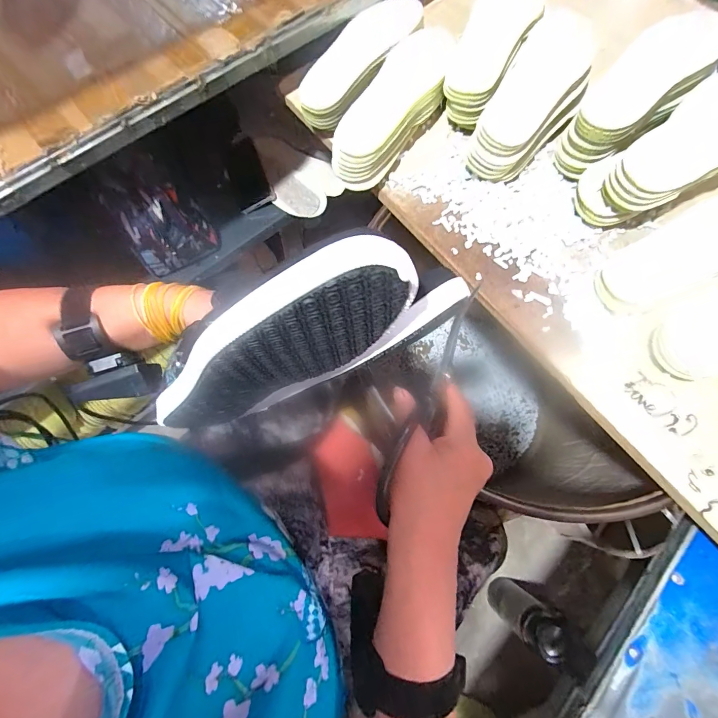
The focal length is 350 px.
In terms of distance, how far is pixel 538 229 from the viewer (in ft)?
1.42

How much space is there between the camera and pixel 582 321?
1.315ft

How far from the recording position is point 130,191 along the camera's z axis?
1.840ft

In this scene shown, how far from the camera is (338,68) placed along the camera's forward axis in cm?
53.2

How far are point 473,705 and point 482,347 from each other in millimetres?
849

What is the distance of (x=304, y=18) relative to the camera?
18.71 inches

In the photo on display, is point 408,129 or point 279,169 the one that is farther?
point 279,169

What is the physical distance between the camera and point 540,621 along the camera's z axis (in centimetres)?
65.8

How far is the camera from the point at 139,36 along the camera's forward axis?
0.50 meters

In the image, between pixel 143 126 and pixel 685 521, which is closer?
pixel 685 521

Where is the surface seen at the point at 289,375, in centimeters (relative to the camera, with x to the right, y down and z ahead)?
(-5.2, 1.3, 26.2)

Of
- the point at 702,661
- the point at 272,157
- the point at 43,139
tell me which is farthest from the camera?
the point at 272,157

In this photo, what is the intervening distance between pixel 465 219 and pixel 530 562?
34.27 inches

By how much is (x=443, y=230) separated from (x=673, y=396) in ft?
1.03

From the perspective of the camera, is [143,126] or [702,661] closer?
[702,661]

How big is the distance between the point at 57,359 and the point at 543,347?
479mm

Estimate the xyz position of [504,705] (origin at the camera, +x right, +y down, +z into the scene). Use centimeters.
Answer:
(31.3, 74.5, 75.1)

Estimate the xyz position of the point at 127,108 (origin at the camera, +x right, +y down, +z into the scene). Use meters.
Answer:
(-0.284, -0.307, 0.427)

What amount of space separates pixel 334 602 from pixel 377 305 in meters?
0.35

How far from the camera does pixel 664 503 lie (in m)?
0.36

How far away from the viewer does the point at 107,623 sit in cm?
16.2

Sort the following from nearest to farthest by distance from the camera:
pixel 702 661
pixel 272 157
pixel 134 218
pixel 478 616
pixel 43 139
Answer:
pixel 702 661
pixel 43 139
pixel 134 218
pixel 272 157
pixel 478 616

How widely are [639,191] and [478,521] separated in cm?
44.9
